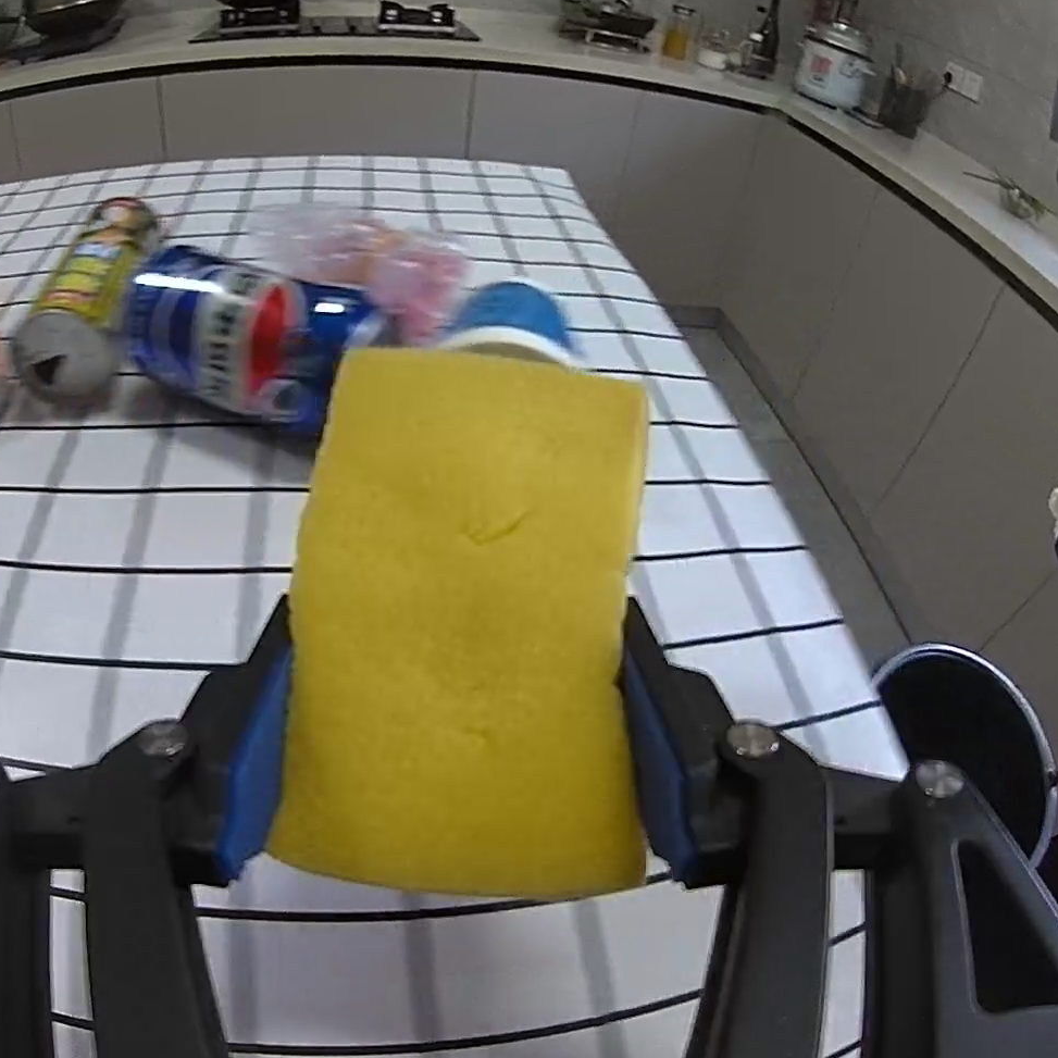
Operator: What's the actual width across the yellow sponge, in centimetres? No need to be exact.
Robot: approx. 5 cm
Operator: Please tell me the depth of the yellow sponge as seen from the camera. Use centimetres. No need to be exact.
Robot: approx. 10 cm
